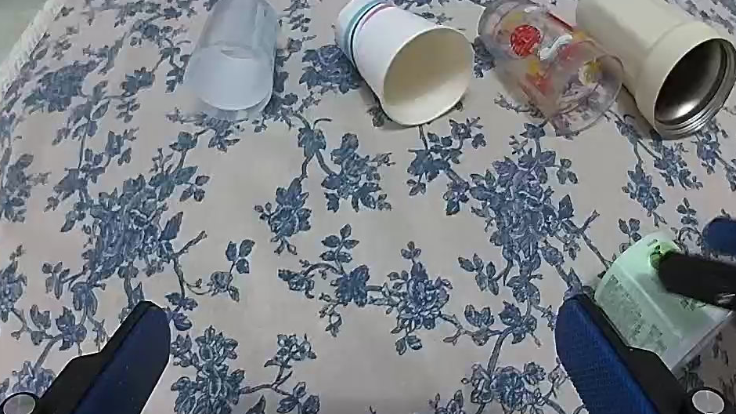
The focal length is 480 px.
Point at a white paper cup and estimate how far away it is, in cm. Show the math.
Position in the image: (419, 63)
Endpoints: (366, 79), (441, 26)
Apparent span = √((441 - 366)² + (79 - 26)²) = 92 px
Real span ≈ 5.6 cm
Distance from the camera = focal length × real span / apparent span = 480 × 5.6 / 92 = 29.2 cm
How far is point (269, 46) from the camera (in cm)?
31.8
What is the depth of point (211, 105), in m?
0.326
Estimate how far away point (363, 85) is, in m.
0.346
